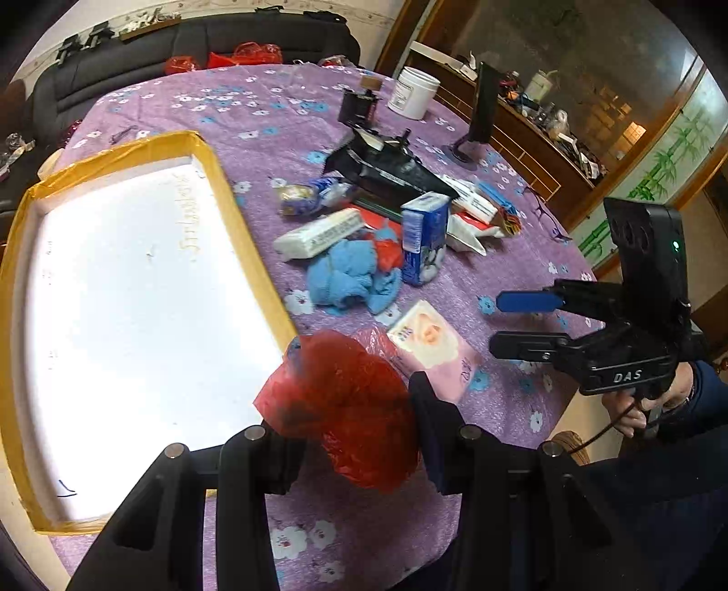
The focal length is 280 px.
- Give the 3D distance separating the spot at pixel 416,246 and the spot at pixel 526,269. In centimetres, please.
= 23.2
- Give the 3D distance separating the spot at pixel 266,78 and the spot at pixel 262,227. In centimetres, please.
= 47.1
- Give the 3D distance separating the spot at pixel 185,203 and the spot at pixel 300,309. In centimetres, please.
= 16.1
- Given the spot at pixel 262,227 and the spot at pixel 526,269, return the one closer to the camera.
= spot at pixel 262,227
- Where along the depth axis is the spot at pixel 266,78, counting from the camera in centimetres?
= 42.7
- How far into the scene is the spot at pixel 416,246, counting from the camera in centimetres?
= 22.9
- Range to the spot at pixel 362,153 in centimetres?
= 24.2
